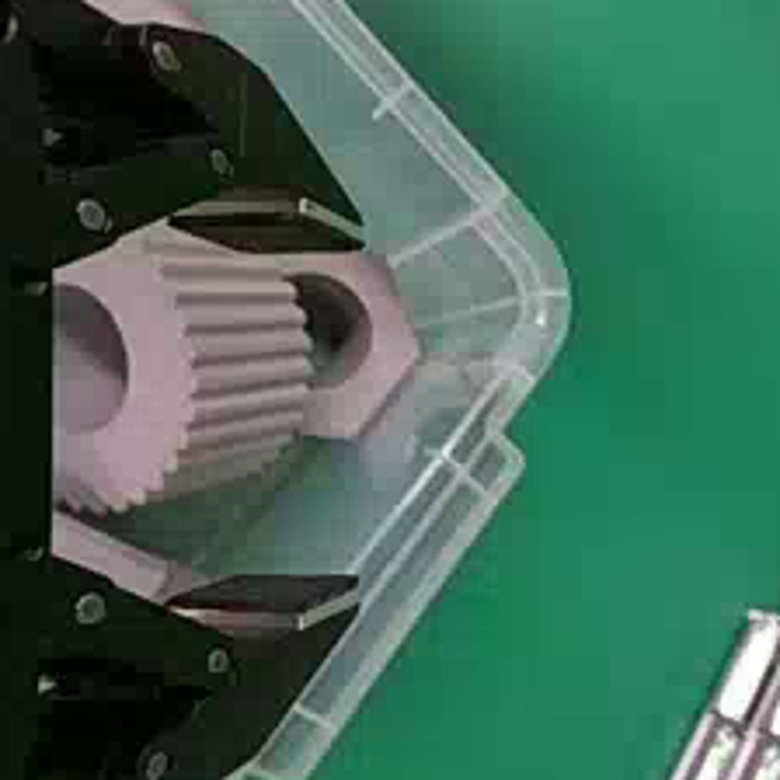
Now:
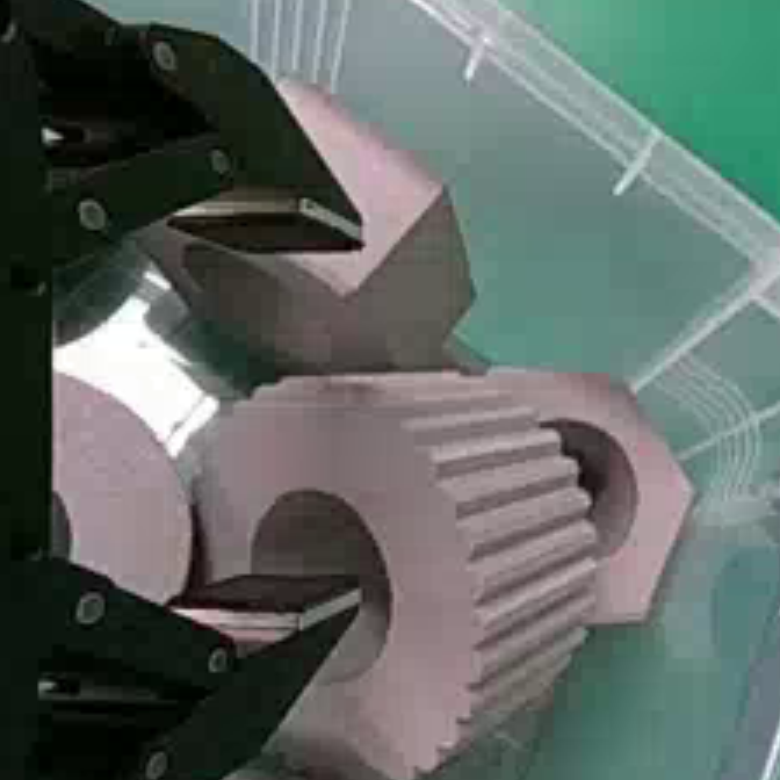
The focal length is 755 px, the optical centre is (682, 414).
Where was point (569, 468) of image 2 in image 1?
[296, 316]
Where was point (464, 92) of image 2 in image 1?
[258, 2]
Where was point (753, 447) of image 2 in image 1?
[464, 332]
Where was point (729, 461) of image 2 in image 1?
[449, 337]
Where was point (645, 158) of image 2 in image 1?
[396, 99]
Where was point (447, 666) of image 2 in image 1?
[161, 433]
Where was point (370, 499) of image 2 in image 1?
[122, 306]
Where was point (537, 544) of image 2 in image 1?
[251, 366]
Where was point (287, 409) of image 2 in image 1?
hidden
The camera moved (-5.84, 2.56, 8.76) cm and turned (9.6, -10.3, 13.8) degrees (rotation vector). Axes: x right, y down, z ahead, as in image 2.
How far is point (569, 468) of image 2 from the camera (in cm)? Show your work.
Same point in image 1: (296, 316)
Lens distortion: small
With the camera's turn undone = (296, 316) rotated by (-9.6, 10.3, -13.8) degrees = (456, 517)
Disparity in x = 456 - 569 = -113 px
Pixels from centre = 456 - 682 = -226 px
Depth = (focal length * move right - pixels from centre * move ahead) / disparity = (755 * (-5.84) - (-226) * 8.76) / (-113) = (-4409.2 - (-1979.76)) / (-113) = -2429.44 / (-113) = 21.5 cm
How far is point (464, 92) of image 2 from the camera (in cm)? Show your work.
Same point in image 1: (258, 2)
Lens distortion: small
With the camera's turn undone = (258, 2) rotated by (-9.6, 10.3, -13.8) degrees = (382, 259)
Disparity in y = 259 - 92 = 167 px
Pixels from centre = 259 - 414 = -155 px
Depth = (focal length * move down - pixels from centre * move ahead) / disparity = (755 * 2.56 - (-155) * 8.76) / 167 = (1932.8 - (-1357.8)) / 167 = 3290.6 / 167 = 19.7 cm
